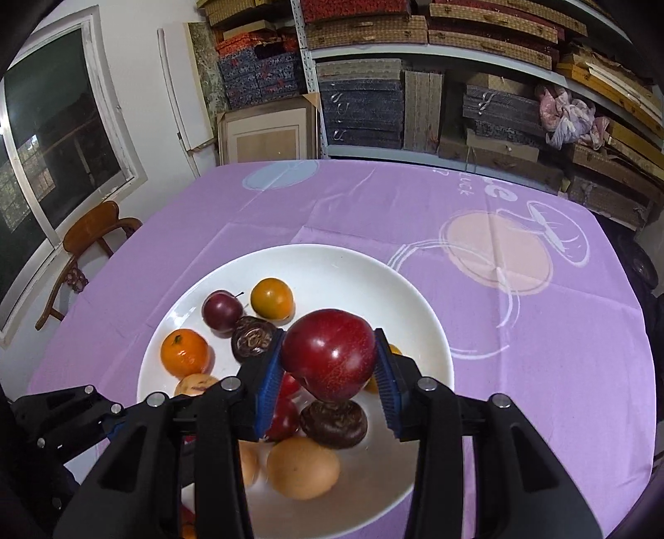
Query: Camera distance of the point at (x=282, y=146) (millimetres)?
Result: 1153 millimetres
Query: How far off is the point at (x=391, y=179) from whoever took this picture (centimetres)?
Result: 41.6 centimetres
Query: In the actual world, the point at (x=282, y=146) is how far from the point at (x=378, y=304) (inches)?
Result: 46.4 inches
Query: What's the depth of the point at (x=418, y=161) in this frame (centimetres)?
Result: 106.4 centimetres
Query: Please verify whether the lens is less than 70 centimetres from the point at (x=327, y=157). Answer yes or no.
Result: no
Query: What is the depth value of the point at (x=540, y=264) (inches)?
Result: 9.4 inches
